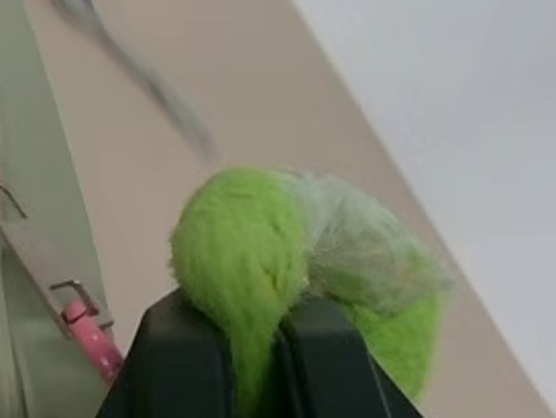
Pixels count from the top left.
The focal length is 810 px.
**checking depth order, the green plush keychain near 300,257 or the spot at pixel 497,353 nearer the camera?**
The green plush keychain near 300,257.

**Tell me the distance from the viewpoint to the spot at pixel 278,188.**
Approximately 9.2 centimetres.

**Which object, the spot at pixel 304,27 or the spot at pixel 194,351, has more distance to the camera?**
My answer is the spot at pixel 304,27.

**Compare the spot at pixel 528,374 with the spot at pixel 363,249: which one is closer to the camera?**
The spot at pixel 363,249, it seems.

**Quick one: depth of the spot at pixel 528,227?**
Its depth is about 59.9 centimetres.

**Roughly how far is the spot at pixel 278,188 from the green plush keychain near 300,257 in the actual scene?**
approx 0.9 centimetres

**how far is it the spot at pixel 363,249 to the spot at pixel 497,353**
About 54.2 centimetres.

